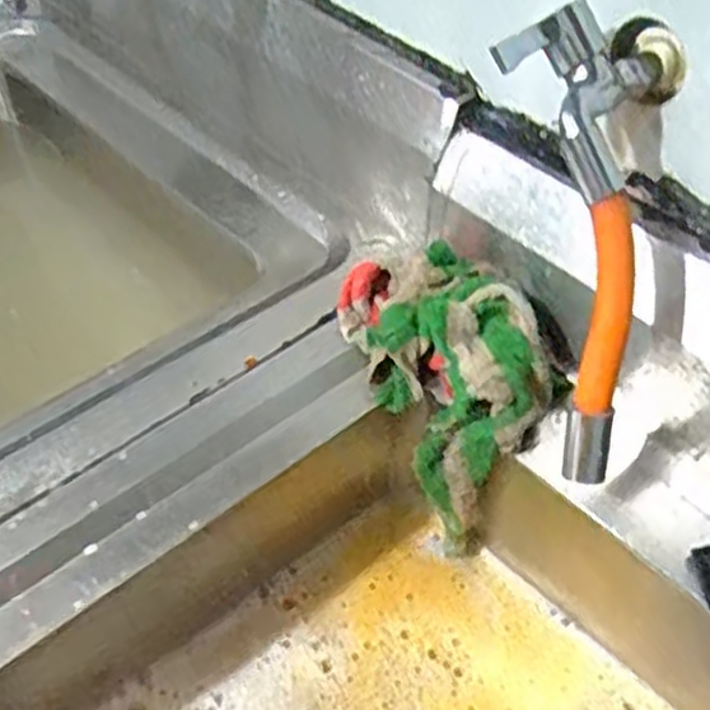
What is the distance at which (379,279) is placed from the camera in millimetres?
629

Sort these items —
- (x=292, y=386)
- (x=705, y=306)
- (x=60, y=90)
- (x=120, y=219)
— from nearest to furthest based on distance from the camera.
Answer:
(x=705, y=306)
(x=292, y=386)
(x=60, y=90)
(x=120, y=219)

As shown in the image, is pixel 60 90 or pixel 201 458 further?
pixel 60 90

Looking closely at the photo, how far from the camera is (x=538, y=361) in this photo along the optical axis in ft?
1.845

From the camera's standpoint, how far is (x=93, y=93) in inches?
43.28

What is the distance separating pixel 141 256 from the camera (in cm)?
129.6

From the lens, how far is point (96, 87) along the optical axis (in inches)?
43.11

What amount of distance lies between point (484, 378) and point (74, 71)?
743mm

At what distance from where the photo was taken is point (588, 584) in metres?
0.650

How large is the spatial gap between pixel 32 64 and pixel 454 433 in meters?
0.724

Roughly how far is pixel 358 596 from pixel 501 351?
20.7 centimetres

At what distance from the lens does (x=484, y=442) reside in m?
0.570

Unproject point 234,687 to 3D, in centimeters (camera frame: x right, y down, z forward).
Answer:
(-8.0, 22.1, 58.0)

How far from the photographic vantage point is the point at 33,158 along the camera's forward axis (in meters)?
1.126

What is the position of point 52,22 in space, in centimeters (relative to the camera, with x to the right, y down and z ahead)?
(-32.6, -35.8, 99.4)

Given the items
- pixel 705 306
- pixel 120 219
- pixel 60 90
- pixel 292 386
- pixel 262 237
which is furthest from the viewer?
pixel 120 219

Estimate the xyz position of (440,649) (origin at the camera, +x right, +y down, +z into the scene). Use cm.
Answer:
(6.0, 20.4, 60.7)

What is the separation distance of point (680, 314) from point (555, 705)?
269 mm

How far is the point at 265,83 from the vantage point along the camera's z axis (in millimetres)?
781

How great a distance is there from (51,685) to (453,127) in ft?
1.433

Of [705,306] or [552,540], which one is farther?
[552,540]

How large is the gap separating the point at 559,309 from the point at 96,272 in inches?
34.51
